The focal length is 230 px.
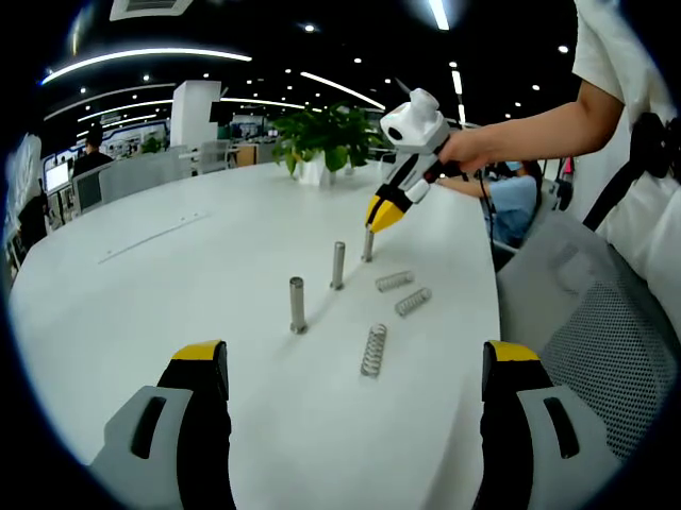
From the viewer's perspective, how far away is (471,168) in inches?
10.68

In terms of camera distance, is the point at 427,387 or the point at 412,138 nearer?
the point at 427,387

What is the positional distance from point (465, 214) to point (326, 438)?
0.714 meters

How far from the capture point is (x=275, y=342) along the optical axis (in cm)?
18.4

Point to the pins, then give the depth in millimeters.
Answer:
(296, 304), 183 millimeters

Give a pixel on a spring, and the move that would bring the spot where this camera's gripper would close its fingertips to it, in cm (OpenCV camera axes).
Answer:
[372, 349], offset (1.8, 3.1, 7.0)

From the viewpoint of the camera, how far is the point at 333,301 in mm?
245

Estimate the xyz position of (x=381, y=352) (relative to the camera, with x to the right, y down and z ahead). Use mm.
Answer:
(29, 93, 185)

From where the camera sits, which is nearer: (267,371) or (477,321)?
(267,371)

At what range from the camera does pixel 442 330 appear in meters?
0.215

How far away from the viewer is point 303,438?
11.0 cm

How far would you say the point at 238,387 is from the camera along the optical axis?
0.447 ft

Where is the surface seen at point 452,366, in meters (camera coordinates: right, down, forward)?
(0.097, 0.110, 0.173)

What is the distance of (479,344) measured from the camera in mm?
196

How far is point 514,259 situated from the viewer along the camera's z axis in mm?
303

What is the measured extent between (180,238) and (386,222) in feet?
1.190

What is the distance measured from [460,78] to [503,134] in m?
5.007

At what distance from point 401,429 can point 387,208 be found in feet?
0.792

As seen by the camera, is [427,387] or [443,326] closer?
[427,387]
